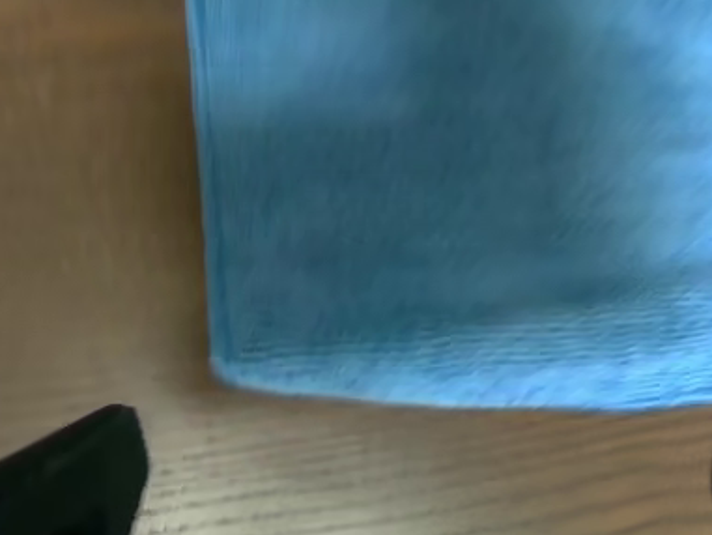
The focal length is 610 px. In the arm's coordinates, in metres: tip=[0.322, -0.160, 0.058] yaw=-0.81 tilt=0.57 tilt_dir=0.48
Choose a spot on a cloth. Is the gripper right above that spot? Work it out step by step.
Cloth: pixel (572, 150)
Where the gripper would land: (379, 378)
Gap right in the picture ≈ 0.051 m
Gap up in the picture ≈ 0.061 m
Picture right, in the arm's axes = (cos(yaw), sin(yaw)) = (cos(-0.81), sin(-0.81)) = (0.689, -0.724)
Picture up, in the arm's axes = (-sin(yaw), cos(yaw)) = (0.724, 0.689)
Move = gap right × picture right + gap up × picture up = 0.051 × (0.689, -0.724) + 0.061 × (0.724, 0.689) = (0.079, 0.005) m
New position = tip + move = (0.322, -0.160) + (0.079, 0.005) = (0.401, -0.155) m
Distance to move = √(0.079² + 0.005²) = 0.079 m
Lined up (within 0.02 m)? 0.079 ≥ 0.02, so no
